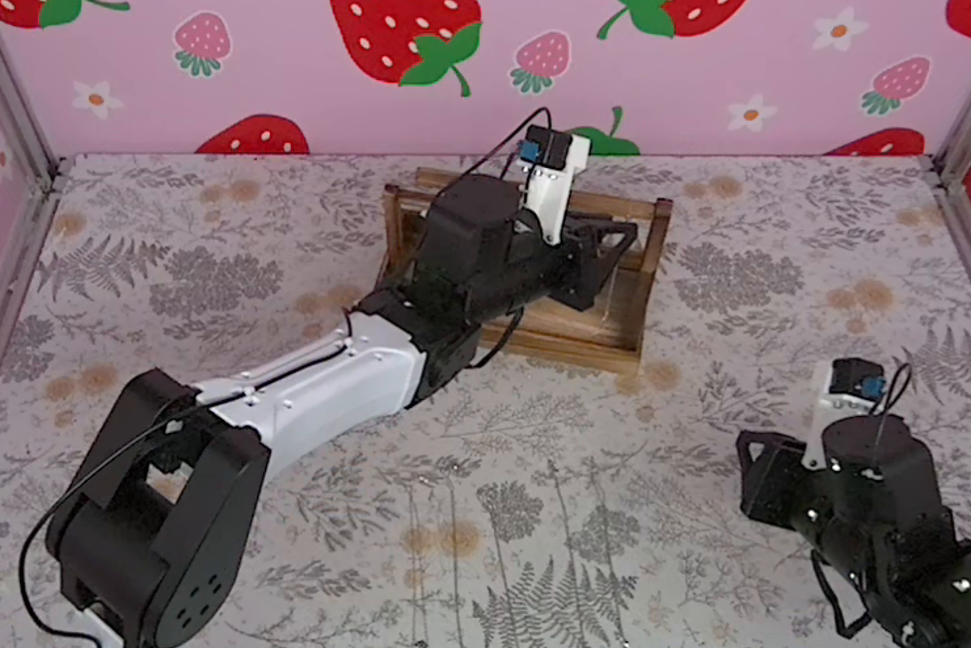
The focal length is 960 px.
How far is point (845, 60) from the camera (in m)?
1.16
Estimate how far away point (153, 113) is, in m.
1.22
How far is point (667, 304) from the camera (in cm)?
110.0
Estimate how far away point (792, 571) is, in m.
0.90
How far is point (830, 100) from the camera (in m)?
1.21
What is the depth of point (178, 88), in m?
1.18
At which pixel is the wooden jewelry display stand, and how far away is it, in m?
(611, 333), 1.051 m
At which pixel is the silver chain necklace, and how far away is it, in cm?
(416, 488), 95.8 cm
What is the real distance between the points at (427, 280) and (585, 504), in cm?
35.2
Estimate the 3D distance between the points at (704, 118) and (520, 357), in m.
0.42
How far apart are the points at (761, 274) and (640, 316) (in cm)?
17.0
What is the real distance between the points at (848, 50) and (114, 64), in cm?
88.0
